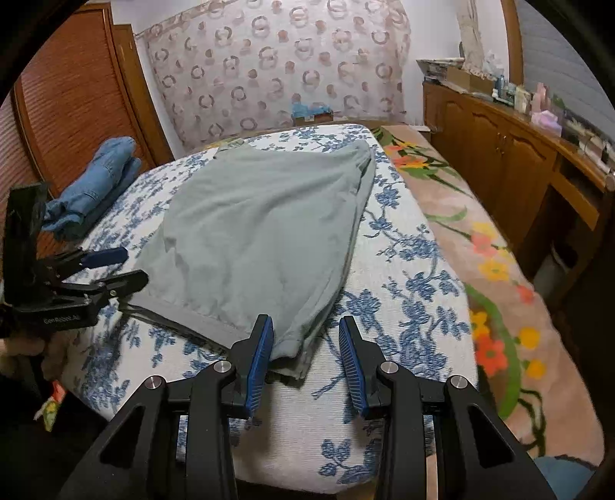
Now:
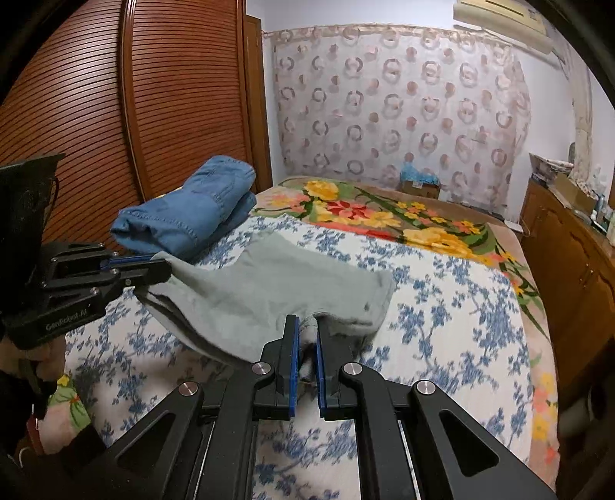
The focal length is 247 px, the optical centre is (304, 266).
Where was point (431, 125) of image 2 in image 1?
[309, 62]
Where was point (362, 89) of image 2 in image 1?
[236, 52]
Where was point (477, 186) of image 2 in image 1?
[370, 102]
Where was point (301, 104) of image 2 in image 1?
[183, 86]
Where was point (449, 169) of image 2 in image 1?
[338, 96]
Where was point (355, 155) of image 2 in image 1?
[244, 113]
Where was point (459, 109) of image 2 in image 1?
[333, 41]
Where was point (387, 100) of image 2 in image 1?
[261, 54]
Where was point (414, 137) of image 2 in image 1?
[295, 78]
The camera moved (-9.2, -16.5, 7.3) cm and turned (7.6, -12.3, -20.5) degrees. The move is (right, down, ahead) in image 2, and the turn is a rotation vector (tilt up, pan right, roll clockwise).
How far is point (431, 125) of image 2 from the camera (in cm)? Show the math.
Same point in image 1: (309, 62)
Lens distortion: too large to triangulate
Estimated depth ≈ 154.0 cm
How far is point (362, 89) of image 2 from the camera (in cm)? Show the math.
Same point in image 1: (236, 52)
Lens distortion: too large to triangulate
Estimated depth ≈ 160.1 cm
